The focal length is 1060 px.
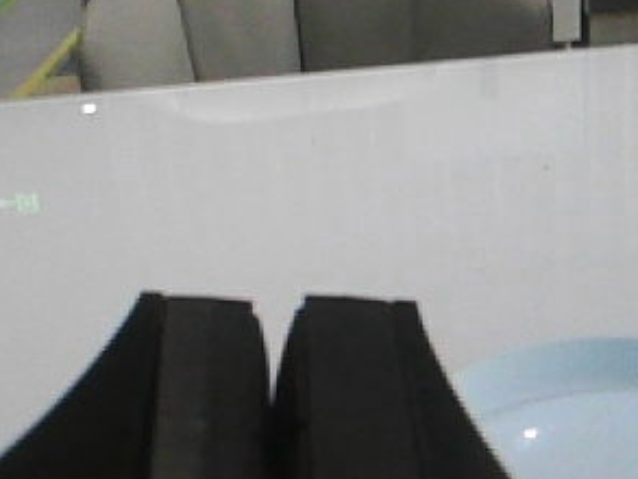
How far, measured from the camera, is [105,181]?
725mm

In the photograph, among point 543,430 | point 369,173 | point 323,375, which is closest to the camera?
point 323,375

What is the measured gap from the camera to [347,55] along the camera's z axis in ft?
3.75

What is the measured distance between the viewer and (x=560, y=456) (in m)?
0.43

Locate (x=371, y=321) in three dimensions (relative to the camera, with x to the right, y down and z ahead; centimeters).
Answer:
(0.5, 0.8, 11.2)

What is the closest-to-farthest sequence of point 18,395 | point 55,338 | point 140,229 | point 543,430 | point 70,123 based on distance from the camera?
point 543,430 < point 18,395 < point 55,338 < point 140,229 < point 70,123

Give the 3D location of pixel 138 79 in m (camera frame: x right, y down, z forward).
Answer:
(-0.180, -0.159, 1.047)

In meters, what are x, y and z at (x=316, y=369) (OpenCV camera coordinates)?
(0.000, 0.012, 0.102)

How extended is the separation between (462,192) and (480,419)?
0.23 m

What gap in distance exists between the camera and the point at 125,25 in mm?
1040

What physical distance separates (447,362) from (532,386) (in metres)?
0.04

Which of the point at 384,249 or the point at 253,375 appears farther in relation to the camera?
the point at 384,249

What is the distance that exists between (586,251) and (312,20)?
639 mm

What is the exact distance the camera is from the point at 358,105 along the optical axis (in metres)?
0.82

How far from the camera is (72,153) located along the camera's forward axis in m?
0.78

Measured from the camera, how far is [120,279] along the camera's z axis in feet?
1.95

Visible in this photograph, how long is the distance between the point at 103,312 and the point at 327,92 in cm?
35.3

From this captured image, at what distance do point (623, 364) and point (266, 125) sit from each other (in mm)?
393

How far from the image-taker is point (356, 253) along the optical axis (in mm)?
595

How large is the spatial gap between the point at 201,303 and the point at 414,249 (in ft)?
1.58

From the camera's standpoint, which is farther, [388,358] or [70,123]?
[70,123]

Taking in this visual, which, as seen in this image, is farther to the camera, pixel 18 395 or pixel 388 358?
pixel 18 395

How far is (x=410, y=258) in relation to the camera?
1.925 ft
